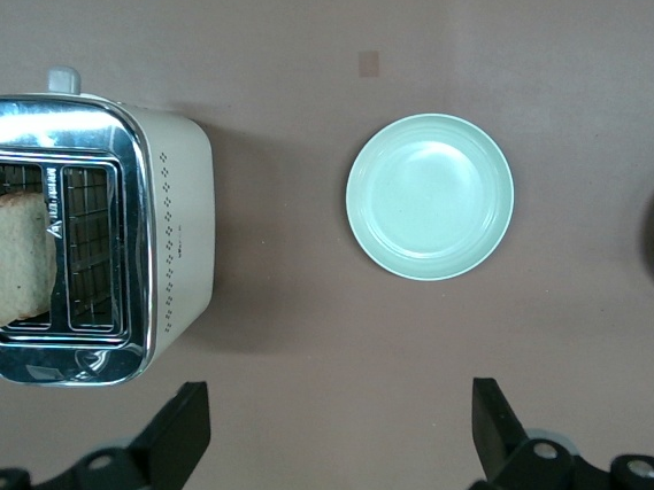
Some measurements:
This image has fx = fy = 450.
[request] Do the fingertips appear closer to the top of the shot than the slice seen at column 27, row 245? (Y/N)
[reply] N.
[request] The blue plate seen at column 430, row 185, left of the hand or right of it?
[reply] Right.
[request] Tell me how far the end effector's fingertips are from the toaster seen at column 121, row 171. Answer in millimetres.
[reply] 290 millimetres.
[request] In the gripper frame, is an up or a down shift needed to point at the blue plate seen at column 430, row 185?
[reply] Up.
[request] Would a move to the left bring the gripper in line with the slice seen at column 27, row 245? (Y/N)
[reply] Y.
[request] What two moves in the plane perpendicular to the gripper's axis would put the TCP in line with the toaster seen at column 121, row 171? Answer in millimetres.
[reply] Left by 192 millimetres / up by 85 millimetres.
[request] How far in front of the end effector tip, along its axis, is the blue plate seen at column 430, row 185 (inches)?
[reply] 15.2 inches.
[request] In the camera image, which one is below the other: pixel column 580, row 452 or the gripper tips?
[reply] Pixel column 580, row 452.
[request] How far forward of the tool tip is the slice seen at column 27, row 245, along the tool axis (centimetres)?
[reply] 19.9 centimetres.
